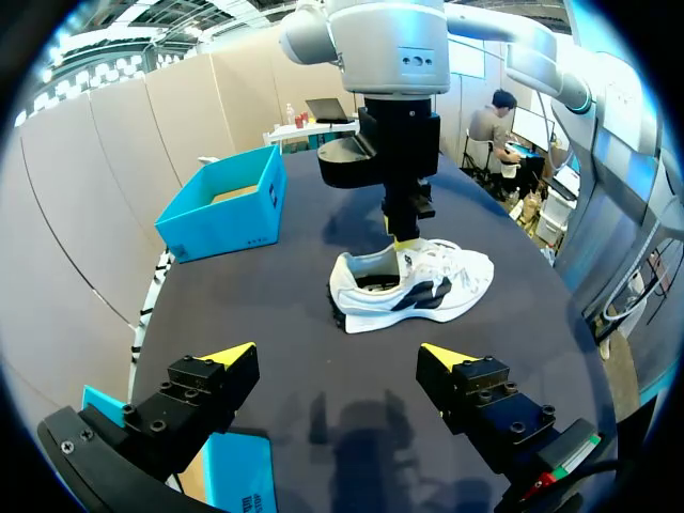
Of the surface at (274, 172) and the surface at (172, 304), the one in front from the camera's view is the surface at (172, 304).
The depth of the surface at (192, 100) is 1.60 meters.
Between the surface at (352, 193) and the surface at (175, 107), the one that lies farther from the camera is the surface at (175, 107).
